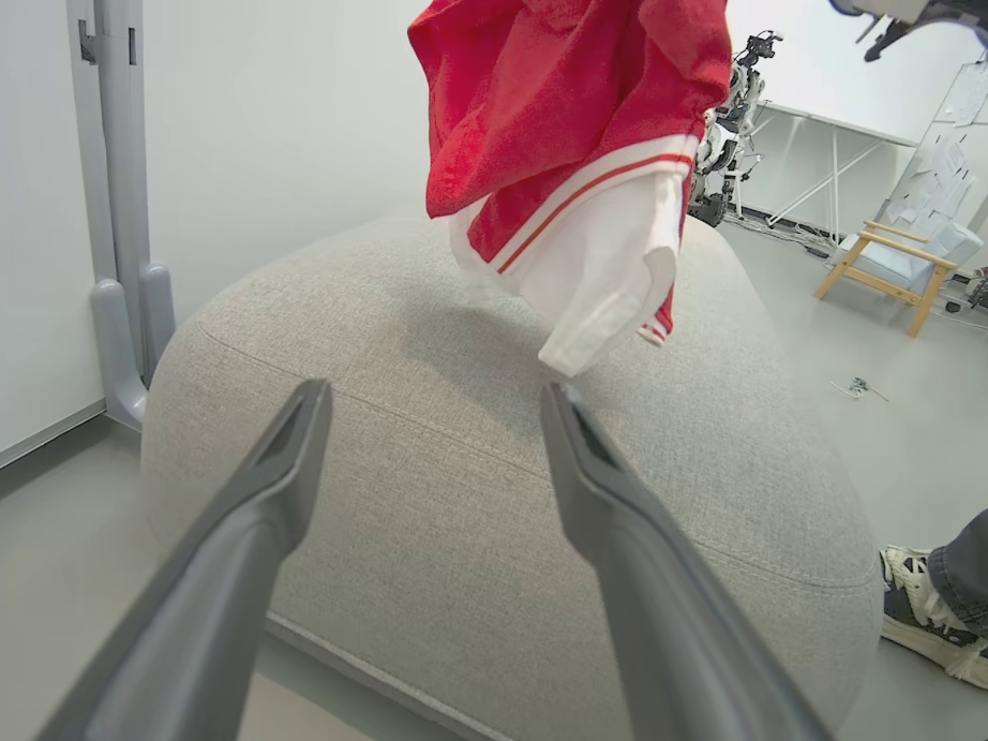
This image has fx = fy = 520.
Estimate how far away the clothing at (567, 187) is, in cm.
27.7
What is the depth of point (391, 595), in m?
0.353
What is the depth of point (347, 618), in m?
0.381
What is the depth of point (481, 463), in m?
0.323
